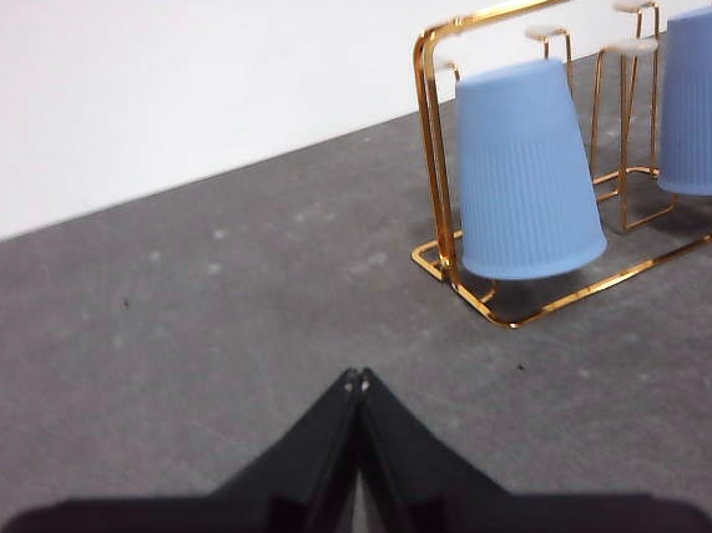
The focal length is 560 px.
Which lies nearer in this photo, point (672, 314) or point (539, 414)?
point (539, 414)

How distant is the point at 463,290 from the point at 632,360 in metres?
0.116

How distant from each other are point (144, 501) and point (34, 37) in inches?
27.04

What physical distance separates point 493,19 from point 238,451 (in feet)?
0.905

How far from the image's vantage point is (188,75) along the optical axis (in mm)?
675

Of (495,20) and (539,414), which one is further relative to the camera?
(495,20)

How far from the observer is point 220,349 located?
0.387 meters

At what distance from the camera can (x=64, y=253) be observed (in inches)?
23.21

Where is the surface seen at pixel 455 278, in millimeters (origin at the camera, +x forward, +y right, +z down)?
(394, 69, 8)

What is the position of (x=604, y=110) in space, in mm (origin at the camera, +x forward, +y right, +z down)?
(646, 281, -177)

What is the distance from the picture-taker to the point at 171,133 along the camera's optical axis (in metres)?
0.695

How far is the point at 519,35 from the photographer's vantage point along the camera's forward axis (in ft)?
2.693

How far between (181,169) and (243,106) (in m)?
0.112

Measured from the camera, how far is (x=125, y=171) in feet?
2.278

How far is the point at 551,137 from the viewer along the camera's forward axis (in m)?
0.290

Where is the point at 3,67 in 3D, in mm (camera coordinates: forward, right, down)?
(605, -374, -211)

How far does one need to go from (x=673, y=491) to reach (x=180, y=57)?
640 mm

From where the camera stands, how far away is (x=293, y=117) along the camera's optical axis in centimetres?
74.2

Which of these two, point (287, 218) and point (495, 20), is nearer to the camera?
point (495, 20)

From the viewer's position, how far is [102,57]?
63.5 cm

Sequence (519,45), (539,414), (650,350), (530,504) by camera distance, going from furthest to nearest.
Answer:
(519,45)
(650,350)
(539,414)
(530,504)

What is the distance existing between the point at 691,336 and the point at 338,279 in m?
0.236

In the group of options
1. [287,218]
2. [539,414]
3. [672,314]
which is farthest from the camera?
[287,218]
